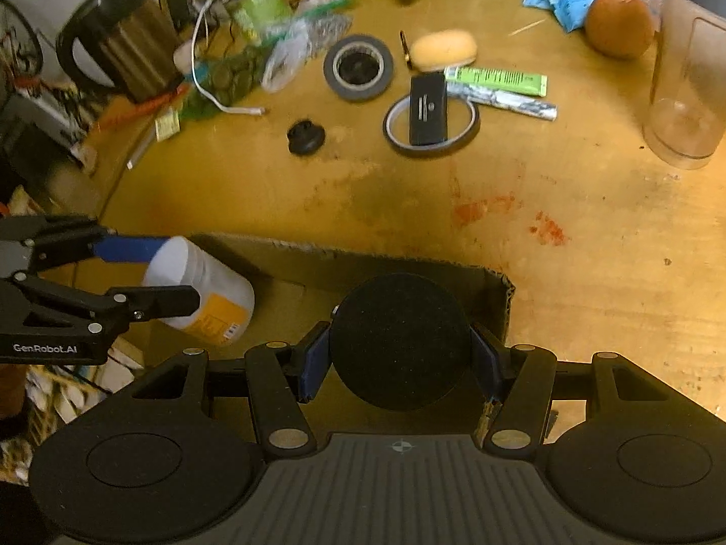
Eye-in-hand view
- Moving a pointer rightward across the image, is the black tape roll reached after the kettle?
(1) no
(2) yes
- 2
- Suppose the kettle was accidentally set down in the black tape roll's spot. To return it, should it go left or right in this view?
(1) right
(2) left
- 2
